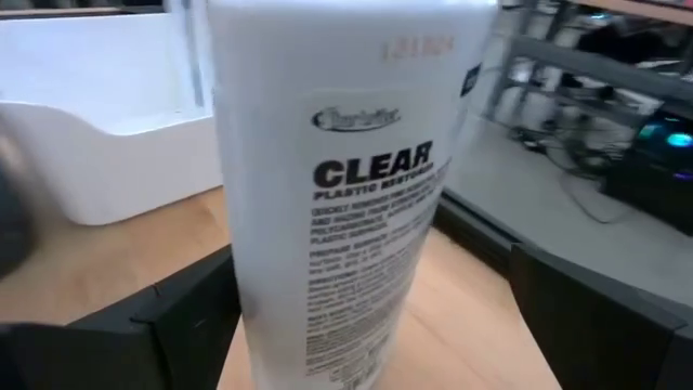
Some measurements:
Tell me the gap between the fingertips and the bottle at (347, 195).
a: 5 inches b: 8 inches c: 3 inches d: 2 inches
d: 2 inches
